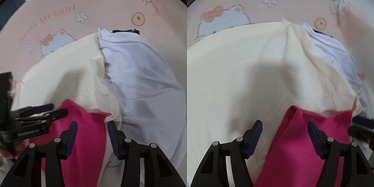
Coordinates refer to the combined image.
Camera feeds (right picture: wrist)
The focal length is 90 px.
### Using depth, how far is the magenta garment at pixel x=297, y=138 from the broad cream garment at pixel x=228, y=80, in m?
0.144

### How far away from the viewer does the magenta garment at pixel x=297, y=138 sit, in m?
0.113

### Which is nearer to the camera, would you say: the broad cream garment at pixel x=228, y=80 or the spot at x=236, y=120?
spot at x=236, y=120

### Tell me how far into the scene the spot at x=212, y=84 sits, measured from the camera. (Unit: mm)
123

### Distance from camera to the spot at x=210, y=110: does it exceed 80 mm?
Yes

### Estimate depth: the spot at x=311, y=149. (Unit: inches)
4.3

